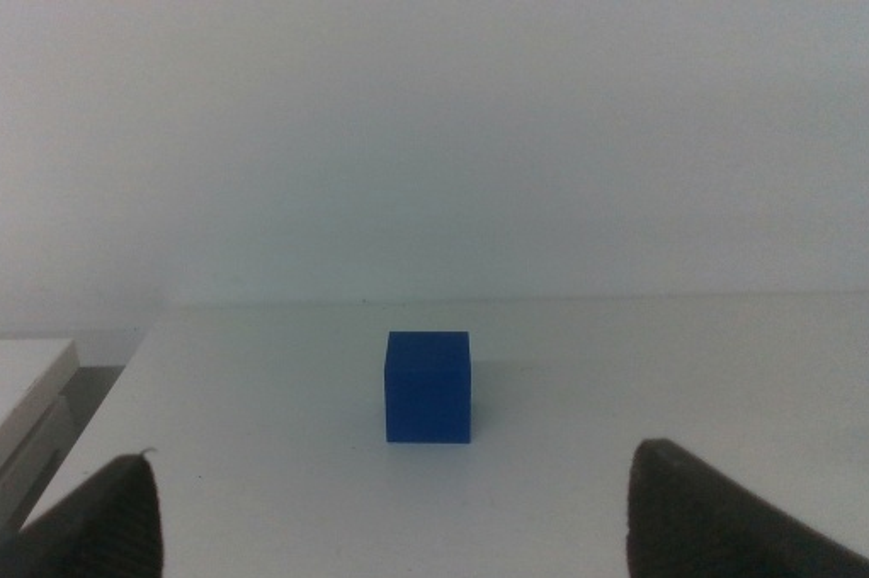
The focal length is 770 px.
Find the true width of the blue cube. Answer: 4.8 centimeters
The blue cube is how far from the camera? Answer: 43.6 centimeters
